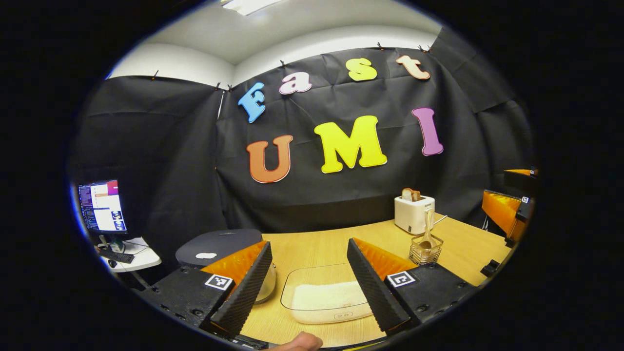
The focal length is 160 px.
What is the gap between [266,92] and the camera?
866 millimetres

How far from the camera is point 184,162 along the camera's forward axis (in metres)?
0.72

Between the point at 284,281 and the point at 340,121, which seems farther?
the point at 340,121

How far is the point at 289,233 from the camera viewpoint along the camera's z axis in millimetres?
819

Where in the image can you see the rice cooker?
[219,245]

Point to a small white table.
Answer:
[138, 260]

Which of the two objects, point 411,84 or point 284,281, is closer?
point 284,281

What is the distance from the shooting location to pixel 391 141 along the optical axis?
64.7cm

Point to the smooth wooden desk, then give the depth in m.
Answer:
(312,248), 0.570 m

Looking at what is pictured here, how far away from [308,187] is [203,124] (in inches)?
35.16

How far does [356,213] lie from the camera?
0.73 metres

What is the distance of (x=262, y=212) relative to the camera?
84.5 cm

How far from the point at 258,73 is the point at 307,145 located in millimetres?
868

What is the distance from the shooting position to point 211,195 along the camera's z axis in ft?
2.78

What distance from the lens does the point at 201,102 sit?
80.8cm

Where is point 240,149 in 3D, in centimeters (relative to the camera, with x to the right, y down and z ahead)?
(-44.5, -19.5, 89.1)

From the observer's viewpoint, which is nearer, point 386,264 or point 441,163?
point 386,264

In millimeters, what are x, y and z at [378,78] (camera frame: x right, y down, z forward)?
(370, -615, 634)

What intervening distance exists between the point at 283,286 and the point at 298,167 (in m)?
0.62

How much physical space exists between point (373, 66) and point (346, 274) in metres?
1.11
